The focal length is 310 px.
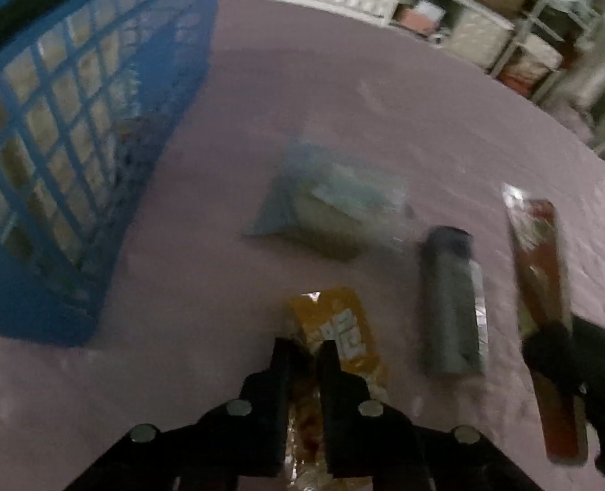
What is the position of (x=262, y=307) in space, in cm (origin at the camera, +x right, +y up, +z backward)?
(-1.9, -2.9, -14.7)

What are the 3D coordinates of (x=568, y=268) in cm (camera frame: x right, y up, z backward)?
(24.4, -1.6, -21.0)

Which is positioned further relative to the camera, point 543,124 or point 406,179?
point 543,124

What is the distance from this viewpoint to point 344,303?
0.133 metres

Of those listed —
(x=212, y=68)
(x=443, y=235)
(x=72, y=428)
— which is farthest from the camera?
(x=212, y=68)

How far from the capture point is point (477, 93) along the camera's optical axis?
31.0 centimetres

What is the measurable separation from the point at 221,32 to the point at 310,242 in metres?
0.260

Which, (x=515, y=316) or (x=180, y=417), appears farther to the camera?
(x=515, y=316)

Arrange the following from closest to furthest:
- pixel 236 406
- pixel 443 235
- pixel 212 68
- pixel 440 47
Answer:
pixel 236 406, pixel 443 235, pixel 212 68, pixel 440 47

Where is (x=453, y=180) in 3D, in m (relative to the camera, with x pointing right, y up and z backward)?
(0.115, 0.052, -0.218)

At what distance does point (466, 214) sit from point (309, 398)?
0.171 m

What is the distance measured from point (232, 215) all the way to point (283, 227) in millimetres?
29

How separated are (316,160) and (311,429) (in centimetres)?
15.5

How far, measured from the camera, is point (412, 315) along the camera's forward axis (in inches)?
6.29

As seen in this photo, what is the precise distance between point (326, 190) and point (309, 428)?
115 mm

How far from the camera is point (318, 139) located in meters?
0.206

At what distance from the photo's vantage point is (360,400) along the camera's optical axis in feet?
0.267

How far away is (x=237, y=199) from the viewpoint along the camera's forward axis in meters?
0.173

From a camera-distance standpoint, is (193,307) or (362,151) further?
(362,151)

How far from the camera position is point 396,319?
0.515 feet

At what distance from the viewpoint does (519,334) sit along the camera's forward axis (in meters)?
0.167

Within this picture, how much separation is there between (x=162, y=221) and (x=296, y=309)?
8.9 cm

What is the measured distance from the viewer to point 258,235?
164 millimetres
